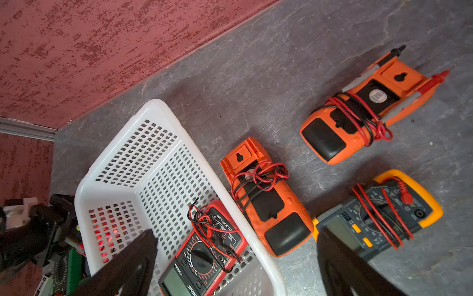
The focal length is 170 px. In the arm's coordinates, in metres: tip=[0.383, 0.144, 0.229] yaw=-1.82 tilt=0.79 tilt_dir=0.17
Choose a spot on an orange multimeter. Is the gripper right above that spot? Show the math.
Orange multimeter: pixel (278, 217)
Where the gripper would land: (276, 209)
Gap right in the image ≈ 0.002 m
Gap up in the image ≈ -0.010 m
Image right, in the arm's axes = (cos(yaw), sin(yaw)) = (cos(-1.82), sin(-1.82)) = (-0.247, -0.969)
Image up, in the arm's axes = (-sin(yaw), cos(yaw)) = (0.969, -0.247)
Move = gap right × image right + gap up × image up = 0.002 × (-0.247, -0.969) + (-0.010) × (0.969, -0.247) = (-0.010, 0.001) m
New position = tip + move = (0.383, 0.144) + (-0.010, 0.001) = (0.373, 0.145) m
Distance to move = √((-0.010)² + 0.001²) = 0.010 m
Lined up (within 0.02 m)? 0.010 < 0.02, so yes
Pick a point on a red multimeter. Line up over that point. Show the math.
Red multimeter: pixel (194, 273)
Where the gripper would land: (276, 209)
Gap right in the image ≈ -0.140 m
Gap up in the image ≈ -0.102 m
Image right, in the arm's axes = (cos(yaw), sin(yaw)) = (cos(-1.82), sin(-1.82)) = (-0.247, -0.969)
Image up, in the arm's axes = (-sin(yaw), cos(yaw)) = (0.969, -0.247)
Move = gap right × image right + gap up × image up = -0.140 × (-0.247, -0.969) + (-0.102) × (0.969, -0.247) = (-0.064, 0.161) m
New position = tip + move = (0.383, 0.144) + (-0.064, 0.161) = (0.319, 0.305) m
Distance to move = √((-0.064)² + 0.161²) = 0.173 m
Lined up already (within 0.02 m)? 0.173 ≥ 0.02, so no
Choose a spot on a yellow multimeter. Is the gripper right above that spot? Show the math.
Yellow multimeter: pixel (363, 221)
Where the gripper would land: (276, 209)
Gap right in the image ≈ 0.108 m
Gap up in the image ≈ -0.011 m
Image right, in the arm's axes = (cos(yaw), sin(yaw)) = (cos(-1.82), sin(-1.82)) = (-0.247, -0.969)
Image up, in the arm's axes = (-sin(yaw), cos(yaw)) = (0.969, -0.247)
Move = gap right × image right + gap up × image up = 0.108 × (-0.247, -0.969) + (-0.011) × (0.969, -0.247) = (-0.037, -0.102) m
New position = tip + move = (0.383, 0.144) + (-0.037, -0.102) = (0.346, 0.042) m
Distance to move = √((-0.037)² + (-0.102)²) = 0.109 m
Lined up (within 0.02 m)? 0.109 ≥ 0.02, so no
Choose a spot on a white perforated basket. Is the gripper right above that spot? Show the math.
White perforated basket: pixel (150, 174)
Where the gripper would land: (276, 209)
Gap right in the image ≈ -0.298 m
Gap up in the image ≈ 0.057 m
Image right, in the arm's axes = (cos(yaw), sin(yaw)) = (cos(-1.82), sin(-1.82)) = (-0.247, -0.969)
Image up, in the arm's axes = (-sin(yaw), cos(yaw)) = (0.969, -0.247)
Move = gap right × image right + gap up × image up = -0.298 × (-0.247, -0.969) + 0.057 × (0.969, -0.247) = (0.129, 0.275) m
New position = tip + move = (0.383, 0.144) + (0.129, 0.275) = (0.512, 0.419) m
Distance to move = √(0.129² + 0.275²) = 0.304 m
Lined up (within 0.02 m)? 0.304 ≥ 0.02, so no
